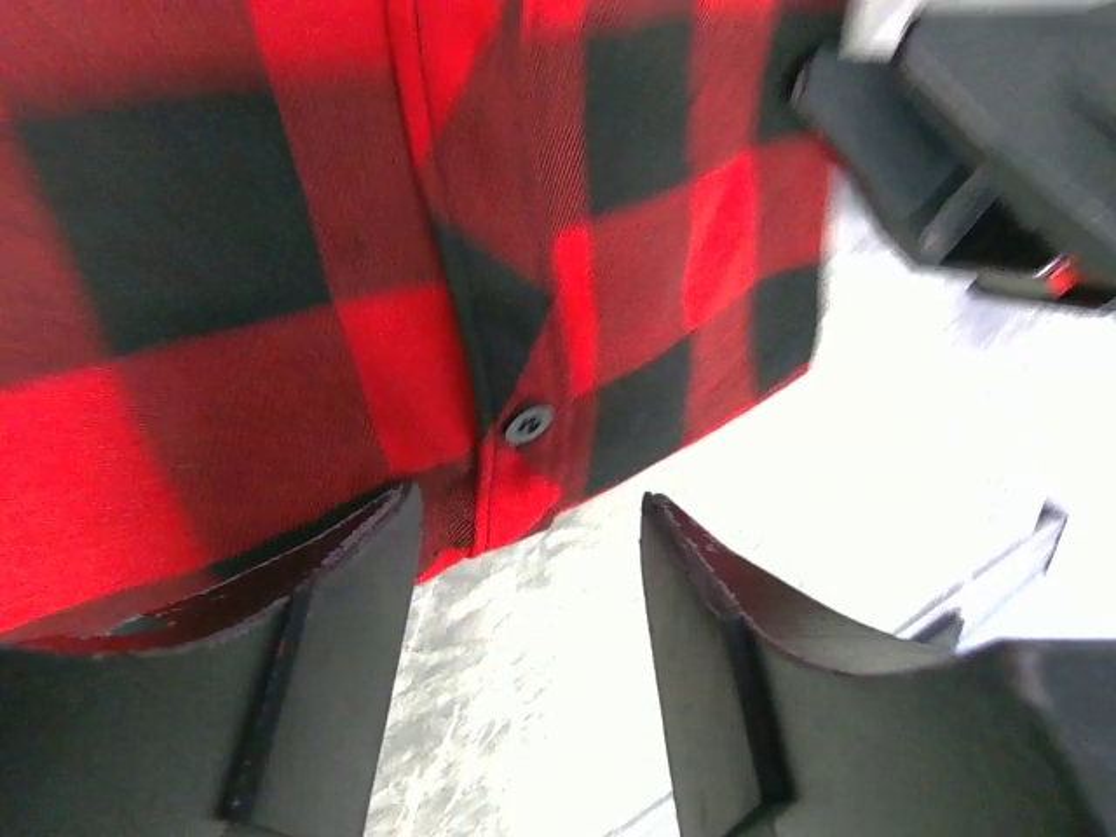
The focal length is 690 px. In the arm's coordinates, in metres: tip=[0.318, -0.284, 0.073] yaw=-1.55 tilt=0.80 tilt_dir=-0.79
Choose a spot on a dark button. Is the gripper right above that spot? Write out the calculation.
Dark button: pixel (529, 422)
Where the gripper would land: (456, 454)
Error right in the image ≈ 0.021 m
Error up in the image ≈ 0.005 m
Image right, in the arm's axes = (cos(yaw), sin(yaw)) = (cos(-1.55), sin(-1.55)) = (0.021, -1.000)
Image up, in the arm's axes = (-sin(yaw), cos(yaw)) = (1.000, 0.021)
Move = error right × image right + error up × image up = 0.021 × (0.021, -1.000) + 0.005 × (1.000, 0.021) = (0.005, -0.021) m
Target = tip + move = (0.318, -0.284) + (0.005, -0.021) = (0.323, -0.305) m
Length of the move = √(0.005² + (-0.021)²) = 0.022 m
Lined up (within 0.02 m)? 0.022 ≥ 0.02, so no
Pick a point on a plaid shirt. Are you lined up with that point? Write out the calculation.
Plaid shirt: pixel (482, 251)
Where the gripper would land: (456, 454)
Error right in the image ≈ 0.006 m
Error up in the image ≈ 0.051 m
Image right, in the arm's axes = (cos(yaw), sin(yaw)) = (cos(-1.55), sin(-1.55)) = (0.021, -1.000)
Image up, in the arm's axes = (-sin(yaw), cos(yaw)) = (1.000, 0.021)
Move = error right × image right + error up × image up = 0.006 × (0.021, -1.000) + 0.051 × (1.000, 0.021) = (0.051, -0.005) m
Target = tip + move = (0.318, -0.284) + (0.051, -0.005) = (0.369, -0.289) m
Length of the move = √(0.051² + (-0.005)²) = 0.051 m
Lined up (within 0.02 m)? 0.051 ≥ 0.02, so no
